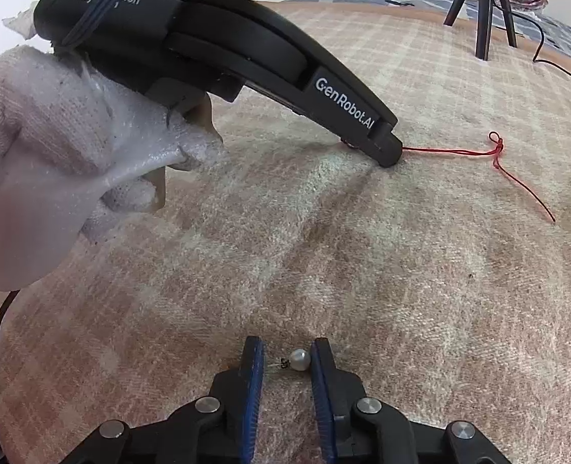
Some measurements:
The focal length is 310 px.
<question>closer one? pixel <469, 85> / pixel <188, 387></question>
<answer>Pixel <188, 387> is the nearer one.</answer>
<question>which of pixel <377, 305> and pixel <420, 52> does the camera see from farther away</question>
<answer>Pixel <420, 52>, I'd say.</answer>
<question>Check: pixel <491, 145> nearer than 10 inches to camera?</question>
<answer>Yep.</answer>
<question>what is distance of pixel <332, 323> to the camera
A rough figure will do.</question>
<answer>Around 5 inches.</answer>
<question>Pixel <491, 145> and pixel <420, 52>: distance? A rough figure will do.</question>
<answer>Approximately 7 inches.</answer>
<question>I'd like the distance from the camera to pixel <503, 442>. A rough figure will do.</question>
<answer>I'd say 3 inches.</answer>
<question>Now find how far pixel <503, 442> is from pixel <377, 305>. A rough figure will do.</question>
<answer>They're about 3 inches apart.</answer>
